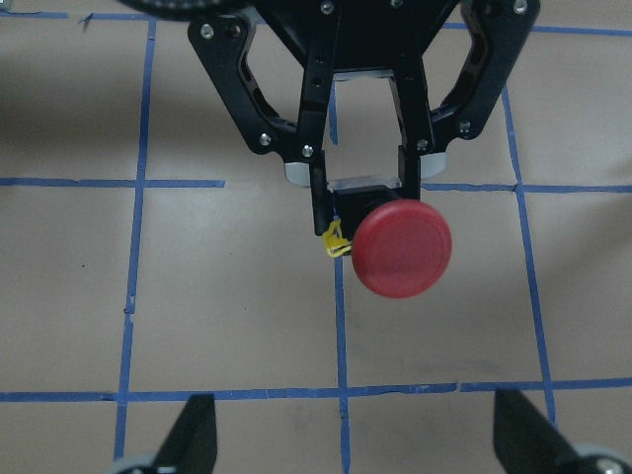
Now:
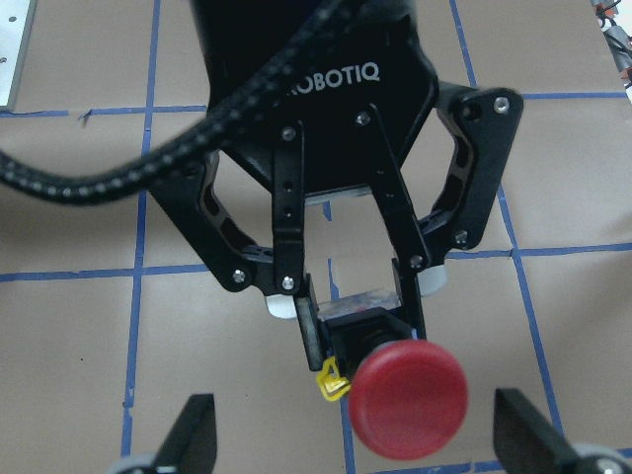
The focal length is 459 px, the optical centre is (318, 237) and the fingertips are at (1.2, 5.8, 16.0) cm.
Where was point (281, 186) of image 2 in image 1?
[315, 57]
